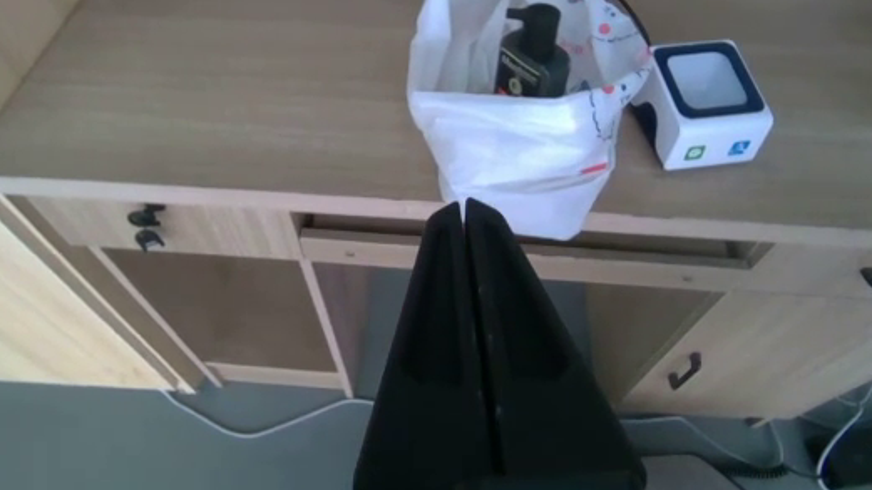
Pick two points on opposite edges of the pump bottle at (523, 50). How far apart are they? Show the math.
Physical span ≈ 5.5 cm
Edge pixels: (501, 50), (564, 50)
Apparent span = 564 - 501 = 63 px
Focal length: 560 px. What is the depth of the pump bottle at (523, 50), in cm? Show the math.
Depth = focal length * physical span / apparent span = 560 * 5.5 / 63 = 48.9 cm
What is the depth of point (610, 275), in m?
0.624
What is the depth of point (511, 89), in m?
0.523
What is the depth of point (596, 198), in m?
0.522
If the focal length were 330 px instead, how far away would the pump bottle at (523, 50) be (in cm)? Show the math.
Depth = focal length * physical span / apparent span = 330 * 5.5 / 63 = 28.8 cm
